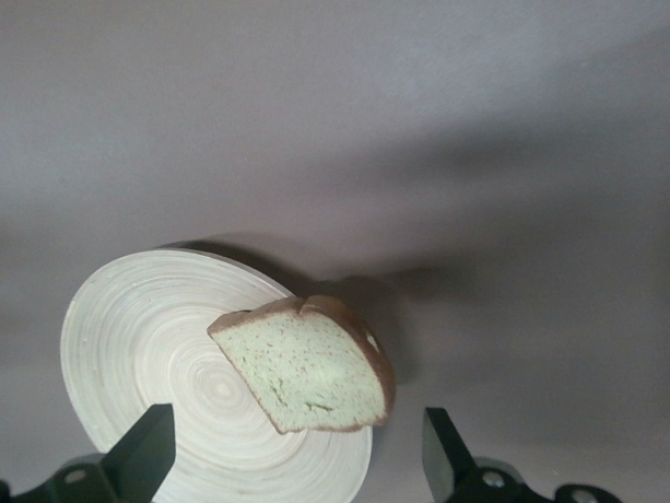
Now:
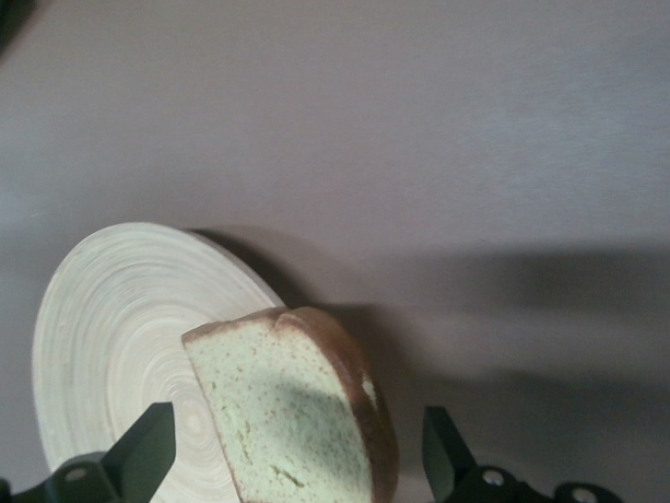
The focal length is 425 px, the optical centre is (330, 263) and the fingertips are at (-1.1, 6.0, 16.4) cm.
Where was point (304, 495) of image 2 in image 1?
[334, 415]
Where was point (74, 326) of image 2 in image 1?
[96, 339]
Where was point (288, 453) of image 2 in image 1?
[318, 392]
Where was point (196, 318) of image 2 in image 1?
[212, 312]
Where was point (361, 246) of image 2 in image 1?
[335, 237]
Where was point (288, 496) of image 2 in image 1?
[321, 419]
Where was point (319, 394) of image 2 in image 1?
[339, 350]
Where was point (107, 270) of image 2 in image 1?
[122, 290]
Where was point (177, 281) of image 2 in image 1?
[191, 288]
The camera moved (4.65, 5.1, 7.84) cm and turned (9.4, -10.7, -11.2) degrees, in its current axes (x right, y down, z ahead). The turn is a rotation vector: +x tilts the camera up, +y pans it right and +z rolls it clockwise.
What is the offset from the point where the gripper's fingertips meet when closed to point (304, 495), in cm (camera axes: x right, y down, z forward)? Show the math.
Same point in image 1: (334, 415)
Lens distortion: small
With the camera's turn undone = (334, 415) rotated by (-9.4, 10.7, 11.2) degrees = (378, 508)
Parallax in x = 378 - 304 = 74 px
Pixels from centre = 378 - 330 = 48 px
Depth = (focal length * move right - pixels from centre * move ahead) / parallax = (425 * 4.65 - 48 * 7.84) / 74 = (1976.25 - 376.32) / 74 = 1599.93 / 74 = 21.6 cm
Right of the camera: about -1.3 cm
Down from the camera: about 12.0 cm
From the fingertips = (right, down, depth) - fingertips = (-1.3, 12.0, 21.6) - (-1.1, 6.0, 16.4) = (-0.2, 6.0, 5.2) cm
Between the fingers? no
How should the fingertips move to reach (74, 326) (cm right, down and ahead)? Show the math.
Same point in image 1: (96, 339)
Lens distortion: small
With the camera's turn undone = (96, 339) rotated by (-9.4, 10.7, 11.2) degrees = (169, 366)
Parallax in x = 169 - 74 = 95 px
Pixels from centre = 169 - 330 = -161 px
Depth = (focal length * move right - pixels from centre * move ahead) / parallax = (425 * 4.65 - (-161) * 7.84) / 95 = (1976.25 - (-1262.24)) / 95 = 3238.49 / 95 = 34.1 cm
Right of the camera: about -20.8 cm
Down from the camera: about 5.1 cm
From the fingertips = (right, down, depth) - fingertips = (-20.8, 5.1, 34.1) - (-1.1, 6.0, 16.4) = (-19.7, -0.9, 17.7) cm
Between the fingers? no
